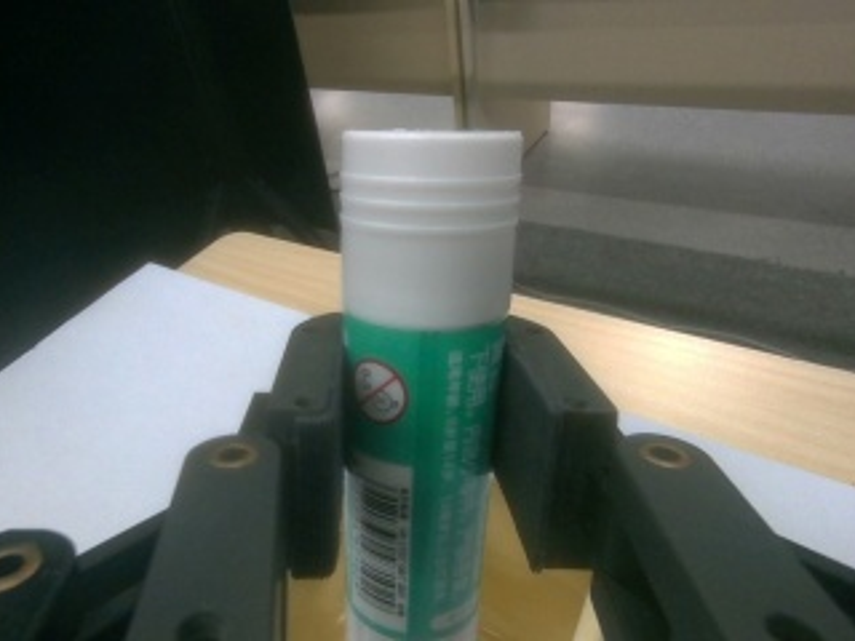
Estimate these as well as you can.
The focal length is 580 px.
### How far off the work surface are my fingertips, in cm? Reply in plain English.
I'd estimate 20.3 cm.

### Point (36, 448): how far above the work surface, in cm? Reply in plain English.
It's 2.2 cm up.

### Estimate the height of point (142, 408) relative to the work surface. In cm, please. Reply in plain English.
Its height is 2.2 cm.

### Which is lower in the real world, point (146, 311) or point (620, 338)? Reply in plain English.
It's point (620, 338).

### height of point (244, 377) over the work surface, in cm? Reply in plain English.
Its height is 2.2 cm.

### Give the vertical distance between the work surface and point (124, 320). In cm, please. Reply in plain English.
It's 2.4 cm up.

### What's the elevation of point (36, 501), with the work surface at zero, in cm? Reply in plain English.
It's 2.2 cm up.

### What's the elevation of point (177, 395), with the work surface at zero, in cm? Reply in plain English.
Its height is 2.2 cm.

